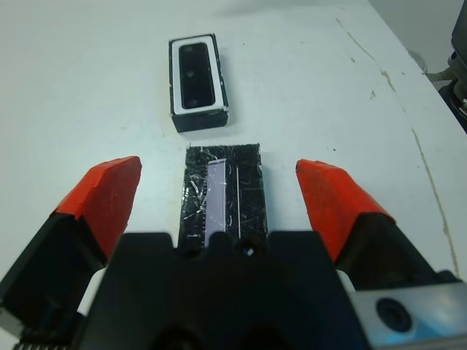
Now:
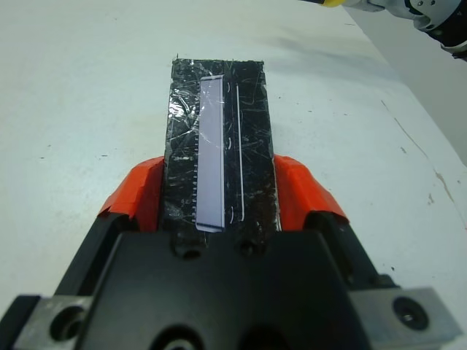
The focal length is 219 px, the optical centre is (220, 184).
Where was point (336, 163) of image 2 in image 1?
[293, 88]
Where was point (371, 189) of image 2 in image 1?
[321, 100]
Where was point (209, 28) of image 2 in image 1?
out of view
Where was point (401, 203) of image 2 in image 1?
[346, 104]
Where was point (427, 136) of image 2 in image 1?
[378, 40]
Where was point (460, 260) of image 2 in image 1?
[393, 134]
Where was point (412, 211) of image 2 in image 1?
[355, 108]
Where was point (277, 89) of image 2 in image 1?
[240, 37]
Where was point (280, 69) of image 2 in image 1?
[241, 16]
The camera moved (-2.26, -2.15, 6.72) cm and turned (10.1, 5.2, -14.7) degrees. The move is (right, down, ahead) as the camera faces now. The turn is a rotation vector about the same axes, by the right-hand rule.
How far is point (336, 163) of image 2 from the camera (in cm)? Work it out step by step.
Match in image 1: (293, 88)
Lens distortion: small
Without the rotation = (293, 88) rotated by (-10.1, -5.2, 14.7) degrees = (284, 150)
Shift in x = 284 - 336 = -52 px
Pixels from centre = 284 - 220 = 64 px
Depth = (focal length * move right - pixels from centre * move ahead) / shift = (219 * (-2.26) - 64 * 6.72) / (-52) = (-494.94 - 430.08) / (-52) = -925.02 / (-52) = 17.8 cm
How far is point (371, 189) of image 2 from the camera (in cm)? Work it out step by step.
Match in image 1: (321, 100)
Lens distortion: small
Without the rotation = (321, 100) rotated by (-10.1, -5.2, 14.7) degrees = (306, 167)
Shift in x = 306 - 371 = -65 px
Pixels from centre = 306 - 220 = 86 px
Depth = (focal length * move right - pixels from centre * move ahead) / shift = (219 * (-2.26) - 86 * 6.72) / (-65) = (-494.94 - 577.92) / (-65) = -1072.86 / (-65) = 16.5 cm
